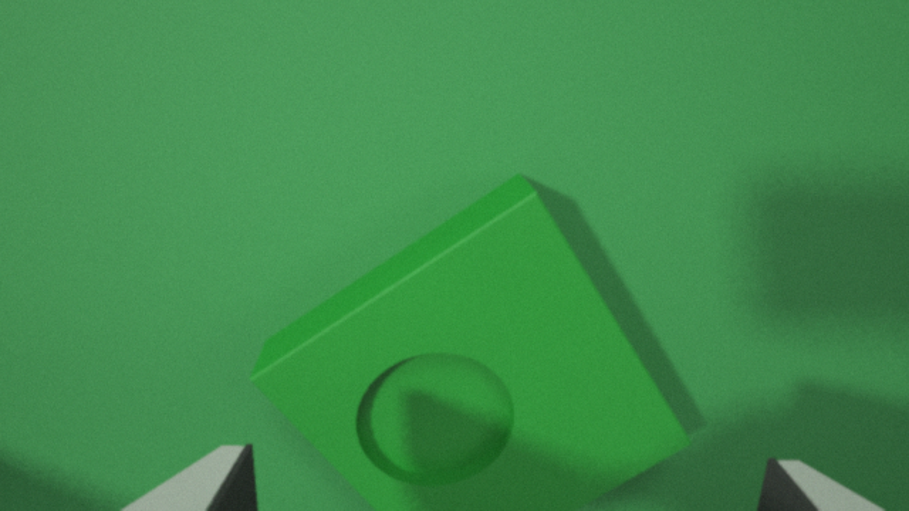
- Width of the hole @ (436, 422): 35 millimeters
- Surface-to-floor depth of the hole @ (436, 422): 4 millimeters
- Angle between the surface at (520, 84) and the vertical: 90°
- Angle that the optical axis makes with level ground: 69°
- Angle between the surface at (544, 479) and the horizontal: 0°
